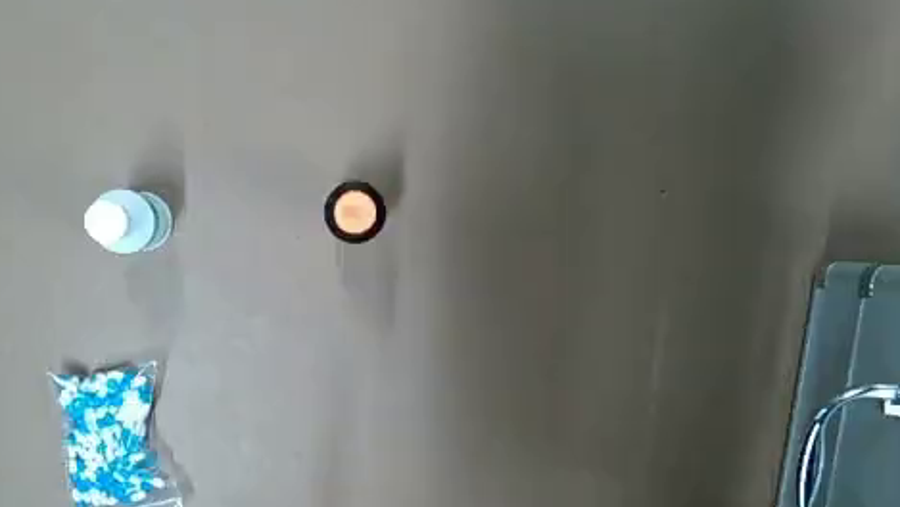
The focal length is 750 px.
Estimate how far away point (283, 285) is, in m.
0.610
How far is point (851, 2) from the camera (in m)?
0.588
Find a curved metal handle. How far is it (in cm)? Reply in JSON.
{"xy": [895, 396], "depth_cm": 43.5}
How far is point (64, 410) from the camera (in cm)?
60.6
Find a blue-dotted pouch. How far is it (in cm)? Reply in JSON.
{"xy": [119, 477], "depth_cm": 62.1}
